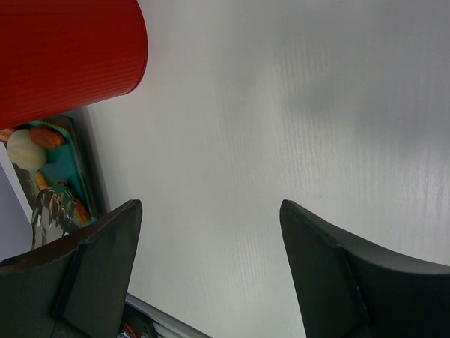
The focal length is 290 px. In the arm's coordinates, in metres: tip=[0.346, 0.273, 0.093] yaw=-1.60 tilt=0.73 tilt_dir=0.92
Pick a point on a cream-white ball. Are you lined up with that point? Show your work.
Cream-white ball: at (26, 154)
Going straight down, the gripper lands at: (278, 153)
Error right in the image ≈ -0.337 m
Error up in the image ≈ -0.073 m
Image right, in the arm's axes = (cos(yaw), sin(yaw)) = (cos(-1.60), sin(-1.60)) = (-0.029, -1.000)
Image up, in the arm's axes = (-sin(yaw), cos(yaw)) = (1.000, -0.029)
Move = error right · image right + error up · image up = -0.337 · (-0.029, -1.000) + (-0.073) · (1.000, -0.029) = (-0.063, 0.339) m
Goal = tip + move = (0.346, 0.273) + (-0.063, 0.339) = (0.283, 0.612) m
Length of the move = √((-0.063)² + 0.339²) = 0.345 m
Lined up (within 0.02 m)? 0.345 ≥ 0.02, so no
